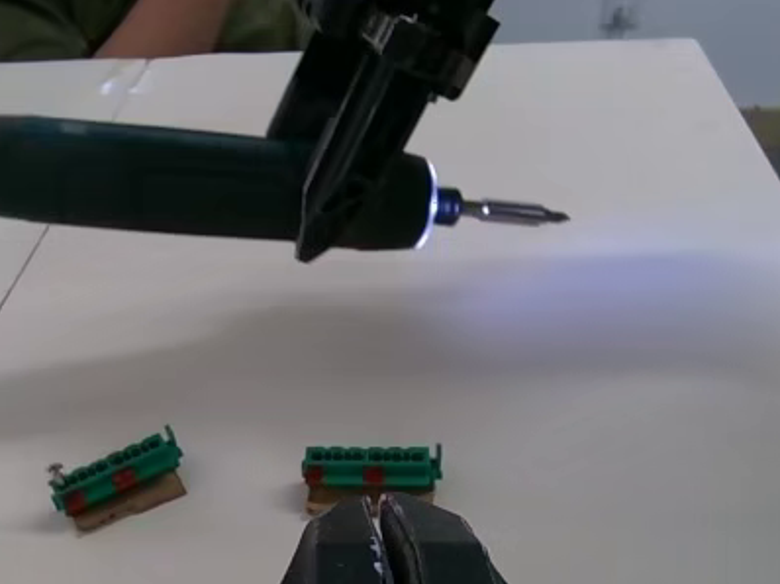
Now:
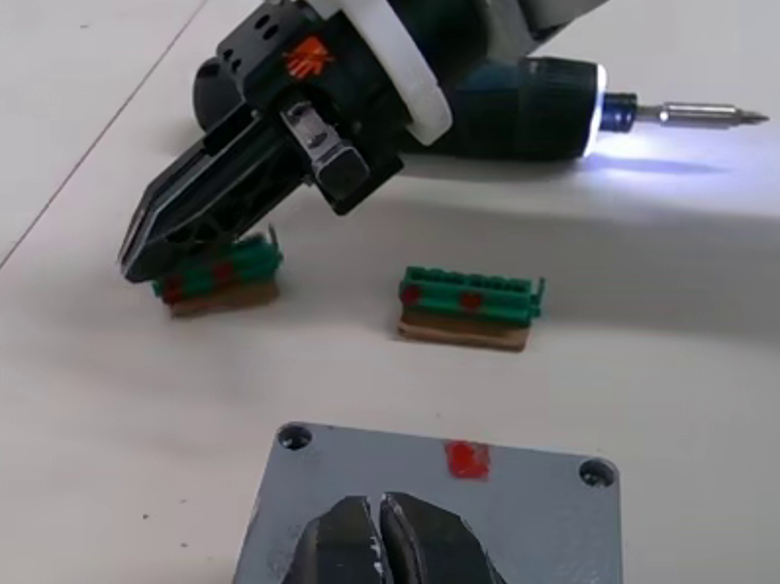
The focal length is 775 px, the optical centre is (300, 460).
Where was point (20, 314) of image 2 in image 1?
out of view
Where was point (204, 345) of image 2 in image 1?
[116, 554]
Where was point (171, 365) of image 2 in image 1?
[84, 580]
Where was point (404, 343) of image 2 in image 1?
hidden
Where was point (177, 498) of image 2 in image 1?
out of view
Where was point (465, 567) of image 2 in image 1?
on the gripper
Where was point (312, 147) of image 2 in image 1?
moved
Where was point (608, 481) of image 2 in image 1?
out of view
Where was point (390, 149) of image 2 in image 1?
moved
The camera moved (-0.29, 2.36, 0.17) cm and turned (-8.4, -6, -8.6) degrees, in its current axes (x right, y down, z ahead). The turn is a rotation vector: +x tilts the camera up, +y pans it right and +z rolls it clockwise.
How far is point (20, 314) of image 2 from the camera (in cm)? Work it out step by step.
In image 1: out of view, so can't triangulate
Estimated depth ~ 27.4 cm
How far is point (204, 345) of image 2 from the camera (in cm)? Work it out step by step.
In image 1: (116, 554)
Lens distortion: small
Corrected for the turn = (116, 554) rotated by (8.4, 6, 8.6) degrees = (197, 418)
Disparity in y = 418 - 345 = 73 px
Pixels from centre = 418 - 460 = -42 px
Depth = (focal length * move down - pixels from centre * move ahead) / disparity = (775 * 2.36 - (-42) * 0.17) / 73 = (1829 - (-7.14)) / 73 = 1836.14 / 73 = 25.2 cm
